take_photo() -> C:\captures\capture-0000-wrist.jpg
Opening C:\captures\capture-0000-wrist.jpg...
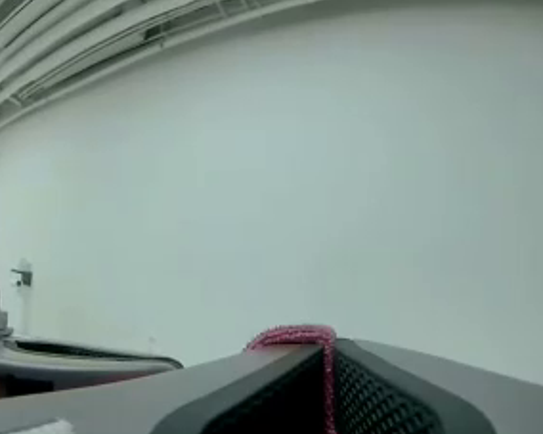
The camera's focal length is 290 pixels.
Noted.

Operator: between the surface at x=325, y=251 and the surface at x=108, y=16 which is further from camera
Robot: the surface at x=108, y=16
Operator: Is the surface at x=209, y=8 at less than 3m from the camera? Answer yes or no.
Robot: yes
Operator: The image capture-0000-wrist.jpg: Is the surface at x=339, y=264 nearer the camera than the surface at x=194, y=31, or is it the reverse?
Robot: the surface at x=339, y=264
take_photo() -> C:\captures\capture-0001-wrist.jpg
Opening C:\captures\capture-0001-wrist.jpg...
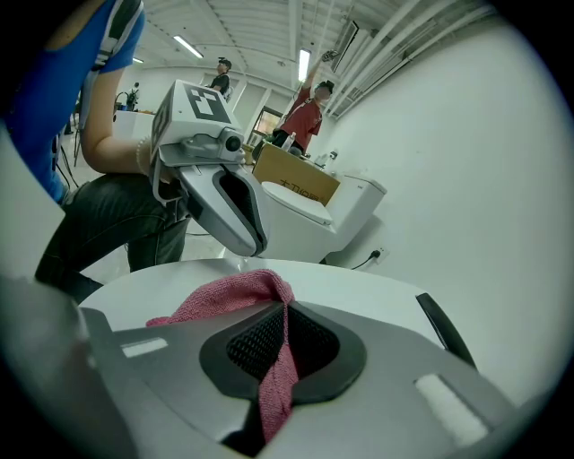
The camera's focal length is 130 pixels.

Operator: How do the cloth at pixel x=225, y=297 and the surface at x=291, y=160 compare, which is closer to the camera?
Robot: the cloth at pixel x=225, y=297
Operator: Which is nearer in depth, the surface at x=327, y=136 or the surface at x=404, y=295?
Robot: the surface at x=404, y=295
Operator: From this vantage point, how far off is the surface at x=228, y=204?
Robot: 0.12m
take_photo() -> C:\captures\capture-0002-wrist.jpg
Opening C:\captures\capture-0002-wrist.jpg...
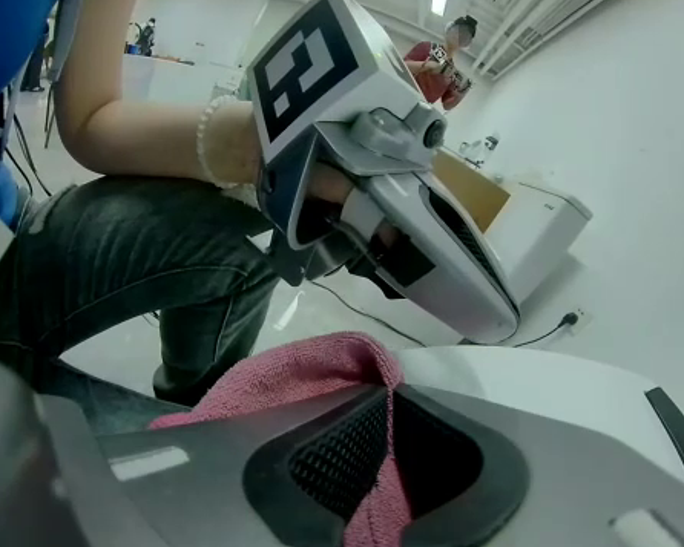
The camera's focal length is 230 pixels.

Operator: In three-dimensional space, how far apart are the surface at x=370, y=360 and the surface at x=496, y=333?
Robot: 0.06m
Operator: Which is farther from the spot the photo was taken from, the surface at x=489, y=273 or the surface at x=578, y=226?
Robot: the surface at x=578, y=226
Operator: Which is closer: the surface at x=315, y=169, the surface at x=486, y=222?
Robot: the surface at x=315, y=169
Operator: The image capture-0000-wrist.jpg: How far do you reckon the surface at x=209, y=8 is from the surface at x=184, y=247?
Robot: 1.42m
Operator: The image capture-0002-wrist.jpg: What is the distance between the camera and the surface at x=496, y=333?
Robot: 0.09m
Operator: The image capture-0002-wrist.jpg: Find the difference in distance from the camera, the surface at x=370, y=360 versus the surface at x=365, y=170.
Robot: 0.03m
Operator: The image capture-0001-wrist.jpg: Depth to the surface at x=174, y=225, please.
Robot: 0.22m
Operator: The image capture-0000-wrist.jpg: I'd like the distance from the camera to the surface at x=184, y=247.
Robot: 1.36m
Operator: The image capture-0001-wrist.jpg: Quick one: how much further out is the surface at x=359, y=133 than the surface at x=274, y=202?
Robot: 0.84m
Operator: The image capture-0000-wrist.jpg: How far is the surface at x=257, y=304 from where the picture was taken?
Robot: 1.16m
